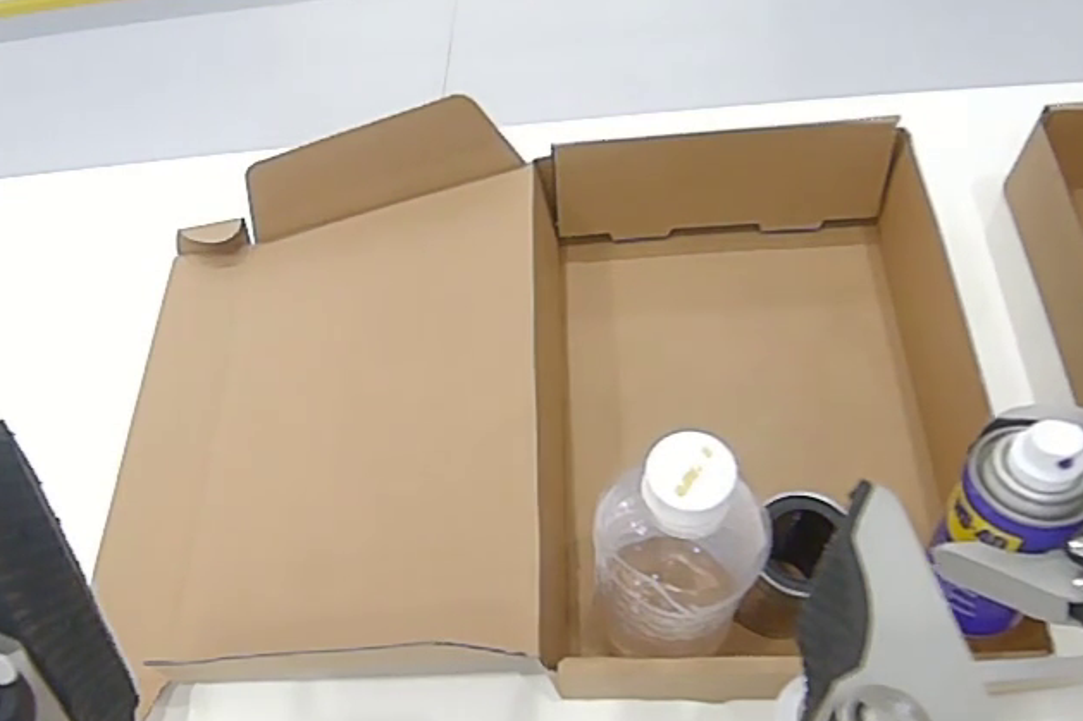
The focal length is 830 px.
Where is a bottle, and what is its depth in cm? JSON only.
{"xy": [684, 536], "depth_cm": 28.4}
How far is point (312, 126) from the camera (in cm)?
186.2
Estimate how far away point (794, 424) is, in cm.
47.0
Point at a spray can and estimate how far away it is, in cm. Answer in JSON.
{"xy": [1028, 491], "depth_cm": 28.2}
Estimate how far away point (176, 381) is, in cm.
53.9
